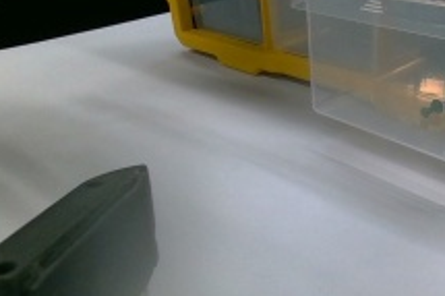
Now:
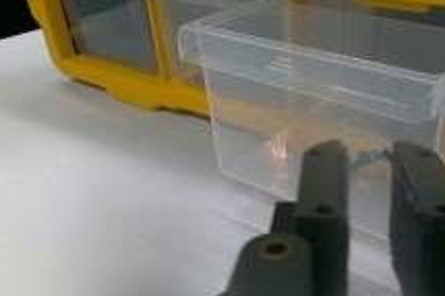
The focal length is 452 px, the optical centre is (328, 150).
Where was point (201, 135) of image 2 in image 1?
[296, 94]
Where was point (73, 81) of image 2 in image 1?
[191, 52]
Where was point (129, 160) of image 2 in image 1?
[235, 108]
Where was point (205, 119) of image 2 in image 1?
[300, 80]
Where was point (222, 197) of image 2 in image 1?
[311, 138]
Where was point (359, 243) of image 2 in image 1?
[426, 176]
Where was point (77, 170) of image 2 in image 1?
[195, 113]
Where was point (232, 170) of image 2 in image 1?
[323, 108]
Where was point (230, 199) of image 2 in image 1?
[318, 139]
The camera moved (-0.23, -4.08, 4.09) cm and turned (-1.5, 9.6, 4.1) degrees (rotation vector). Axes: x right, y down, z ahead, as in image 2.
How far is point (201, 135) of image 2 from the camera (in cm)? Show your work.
In image 1: (296, 94)
Lens distortion: small
Corrected for the turn = (296, 94) rotated by (1.5, -9.6, -4.1) degrees = (213, 86)
Disparity in y = 86 - 135 = -49 px
Pixels from centre = 86 - 150 = -64 px
Depth = (focal length × move down - pixels from centre × move ahead) / disparity = (452 × (-4.08) - (-64) × 4.09) / (-49) = (-1844.16 - (-261.76)) / (-49) = -1582.4 / (-49) = 32.3 cm
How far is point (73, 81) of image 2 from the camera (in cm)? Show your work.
In image 1: (191, 52)
Lens distortion: small
Corrected for the turn = (191, 52) rotated by (1.5, -9.6, -4.1) degrees = (94, 46)
Disparity in y = 46 - 81 = -35 px
Pixels from centre = 46 - 150 = -104 px
Depth = (focal length × move down - pixels from centre × move ahead) / disparity = (452 × (-4.08) - (-104) × 4.09) / (-35) = (-1844.16 - (-425.36)) / (-35) = -1418.8 / (-35) = 40.5 cm
